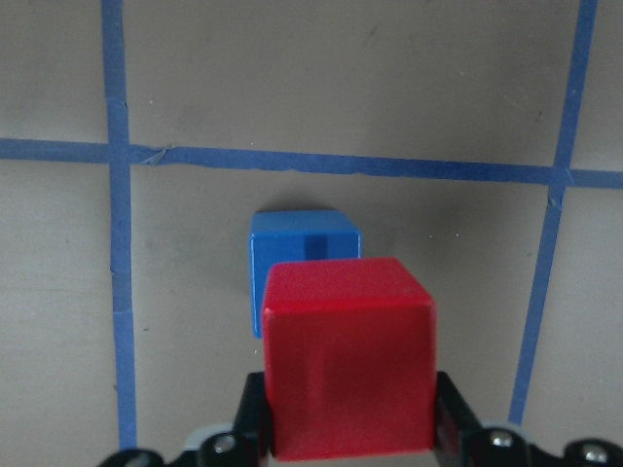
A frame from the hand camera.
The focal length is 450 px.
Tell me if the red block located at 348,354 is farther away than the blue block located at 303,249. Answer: Nope.
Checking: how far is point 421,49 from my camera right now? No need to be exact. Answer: Looks like 23 cm.
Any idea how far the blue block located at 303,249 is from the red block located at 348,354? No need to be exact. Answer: Roughly 8 cm.
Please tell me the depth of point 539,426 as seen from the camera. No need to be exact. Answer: Its depth is about 29 cm.
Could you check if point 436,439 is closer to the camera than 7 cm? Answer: Nope.
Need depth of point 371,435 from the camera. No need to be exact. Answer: Roughly 13 cm from the viewpoint.
